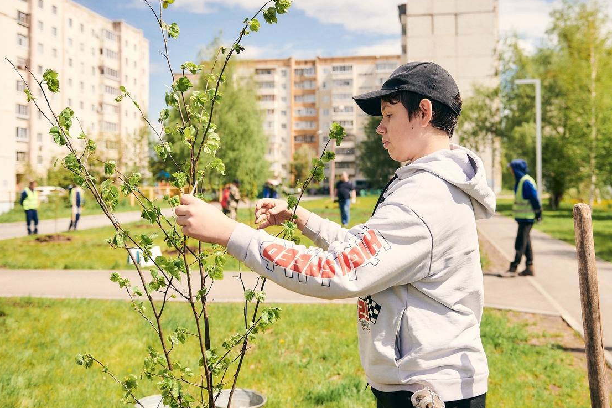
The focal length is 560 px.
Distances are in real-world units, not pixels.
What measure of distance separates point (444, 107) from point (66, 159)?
1.52 meters

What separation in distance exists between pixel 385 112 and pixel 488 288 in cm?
825

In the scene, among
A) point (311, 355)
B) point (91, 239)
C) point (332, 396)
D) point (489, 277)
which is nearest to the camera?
point (332, 396)

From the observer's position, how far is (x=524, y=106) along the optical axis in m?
37.3

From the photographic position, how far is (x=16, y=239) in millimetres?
17050

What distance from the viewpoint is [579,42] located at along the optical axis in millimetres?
32484

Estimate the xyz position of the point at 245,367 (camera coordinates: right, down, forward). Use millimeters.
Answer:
(-590, 1596, 5511)

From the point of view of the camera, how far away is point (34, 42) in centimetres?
6585

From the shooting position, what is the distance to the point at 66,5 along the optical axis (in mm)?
71343

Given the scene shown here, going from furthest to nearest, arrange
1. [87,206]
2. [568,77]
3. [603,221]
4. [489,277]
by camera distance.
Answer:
[87,206] > [568,77] > [603,221] > [489,277]

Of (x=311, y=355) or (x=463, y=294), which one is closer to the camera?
(x=463, y=294)

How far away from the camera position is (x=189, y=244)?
3.03 metres

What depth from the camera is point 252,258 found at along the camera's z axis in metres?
1.78

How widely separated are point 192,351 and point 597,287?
4.35 metres

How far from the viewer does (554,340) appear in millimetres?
6587

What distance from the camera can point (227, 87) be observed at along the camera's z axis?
115 feet

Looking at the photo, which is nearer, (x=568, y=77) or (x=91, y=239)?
(x=91, y=239)

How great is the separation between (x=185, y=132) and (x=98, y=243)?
1418 centimetres

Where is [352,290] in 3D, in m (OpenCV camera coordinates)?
(0.14, 0.27, 1.76)

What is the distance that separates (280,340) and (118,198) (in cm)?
418

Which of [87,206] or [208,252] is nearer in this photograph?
[208,252]

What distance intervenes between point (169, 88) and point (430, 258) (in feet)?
4.06

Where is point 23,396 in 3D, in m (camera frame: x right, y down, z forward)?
(-2.28, 1.55, 4.59)
